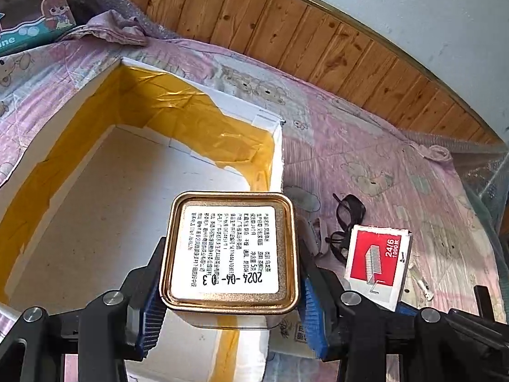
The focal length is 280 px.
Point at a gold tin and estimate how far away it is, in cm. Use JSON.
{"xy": [229, 250], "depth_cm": 9.3}
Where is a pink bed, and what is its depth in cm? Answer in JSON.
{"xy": [391, 154], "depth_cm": 67.2}
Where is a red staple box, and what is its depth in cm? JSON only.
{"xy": [377, 259], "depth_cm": 13.9}
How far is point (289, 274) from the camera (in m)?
0.087
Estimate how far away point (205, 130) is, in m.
0.377
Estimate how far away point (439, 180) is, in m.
0.703
